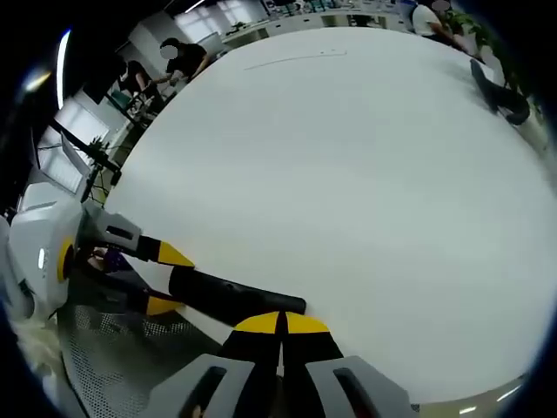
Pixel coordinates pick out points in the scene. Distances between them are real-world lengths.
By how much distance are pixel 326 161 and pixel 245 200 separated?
0.093 m

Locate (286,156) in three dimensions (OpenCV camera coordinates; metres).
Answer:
(0.007, -0.075, 0.195)

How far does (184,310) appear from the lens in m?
0.169

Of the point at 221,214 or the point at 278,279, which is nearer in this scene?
the point at 278,279

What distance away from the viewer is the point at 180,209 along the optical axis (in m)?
0.228

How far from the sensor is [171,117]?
43.3 cm

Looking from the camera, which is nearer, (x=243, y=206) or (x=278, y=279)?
(x=278, y=279)

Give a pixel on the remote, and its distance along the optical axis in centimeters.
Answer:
(235,298), 14.3 centimeters

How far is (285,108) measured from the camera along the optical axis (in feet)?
0.762

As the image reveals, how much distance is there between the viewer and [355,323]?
11.5 centimetres

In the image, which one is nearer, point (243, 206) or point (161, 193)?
point (243, 206)

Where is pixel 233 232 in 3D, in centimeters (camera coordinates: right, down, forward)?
(-4.7, 0.8, 18.2)

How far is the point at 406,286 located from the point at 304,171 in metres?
0.143

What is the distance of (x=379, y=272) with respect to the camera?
0.402 feet

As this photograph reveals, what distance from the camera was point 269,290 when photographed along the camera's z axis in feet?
0.483

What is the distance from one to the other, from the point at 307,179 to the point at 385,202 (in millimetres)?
76

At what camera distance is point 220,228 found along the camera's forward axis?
0.620 feet

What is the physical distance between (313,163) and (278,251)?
0.095 metres
